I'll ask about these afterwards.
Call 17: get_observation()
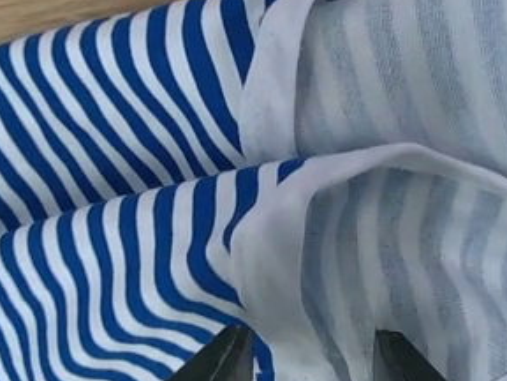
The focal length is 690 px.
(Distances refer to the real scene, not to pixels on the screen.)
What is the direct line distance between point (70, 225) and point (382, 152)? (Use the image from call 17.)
~7.5 centimetres
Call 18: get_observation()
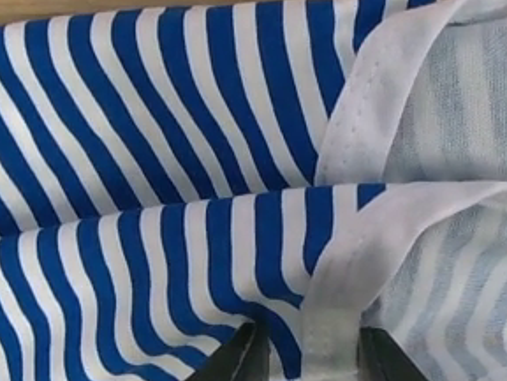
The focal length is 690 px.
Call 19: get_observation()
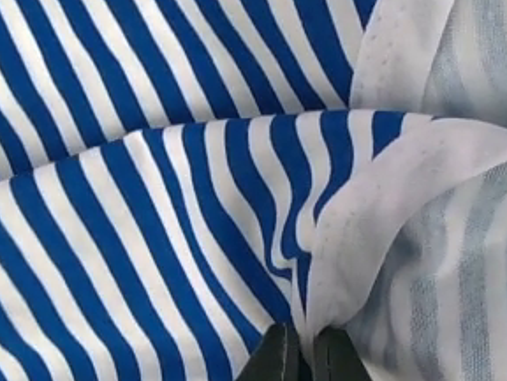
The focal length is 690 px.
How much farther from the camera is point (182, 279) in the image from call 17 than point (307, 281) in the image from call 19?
2.1 centimetres
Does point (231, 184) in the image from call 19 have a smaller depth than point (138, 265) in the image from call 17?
yep
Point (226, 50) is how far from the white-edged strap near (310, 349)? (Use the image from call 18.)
~6.4 centimetres
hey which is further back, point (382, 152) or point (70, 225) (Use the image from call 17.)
point (70, 225)
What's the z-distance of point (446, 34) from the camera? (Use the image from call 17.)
~13.4 centimetres
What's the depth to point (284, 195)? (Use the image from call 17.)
~13.7 centimetres
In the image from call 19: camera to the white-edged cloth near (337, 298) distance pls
~13.0 centimetres
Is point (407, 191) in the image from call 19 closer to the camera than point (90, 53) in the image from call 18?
yep
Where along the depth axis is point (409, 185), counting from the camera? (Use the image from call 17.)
~14.2 centimetres
